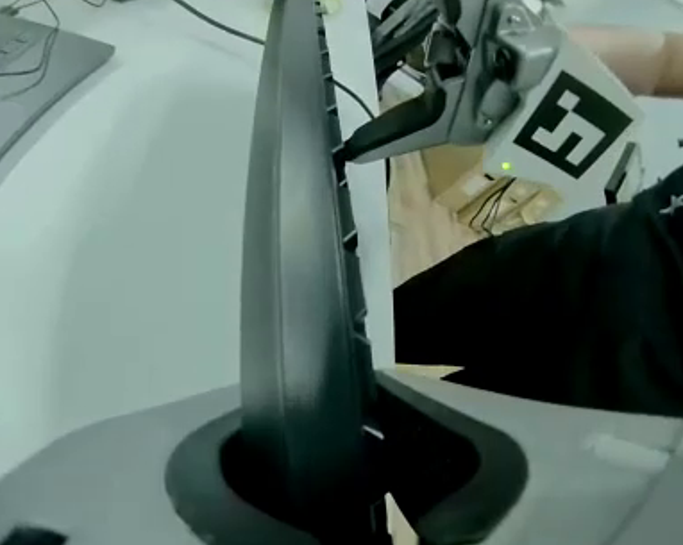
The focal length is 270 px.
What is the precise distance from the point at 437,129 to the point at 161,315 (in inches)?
8.37

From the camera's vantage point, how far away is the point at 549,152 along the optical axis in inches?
4.81

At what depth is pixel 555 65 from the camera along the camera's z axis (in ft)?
0.276

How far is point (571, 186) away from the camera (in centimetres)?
13.2

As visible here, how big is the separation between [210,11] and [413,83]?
2.802m

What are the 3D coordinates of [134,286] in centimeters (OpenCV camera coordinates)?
(-11.9, 1.1, 13.5)

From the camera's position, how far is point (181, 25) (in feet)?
0.723

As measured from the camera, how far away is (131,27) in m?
0.179

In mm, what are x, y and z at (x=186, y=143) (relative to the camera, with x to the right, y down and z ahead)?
(-124, -100, 181)

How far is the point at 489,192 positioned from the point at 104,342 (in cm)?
205.9

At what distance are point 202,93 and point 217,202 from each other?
128 mm

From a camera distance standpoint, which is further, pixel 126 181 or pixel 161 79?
pixel 161 79

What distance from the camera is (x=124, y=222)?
0.462ft

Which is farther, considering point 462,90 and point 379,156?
point 379,156

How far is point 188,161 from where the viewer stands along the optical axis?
17.7 centimetres

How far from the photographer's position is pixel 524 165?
135mm

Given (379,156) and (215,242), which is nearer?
(215,242)

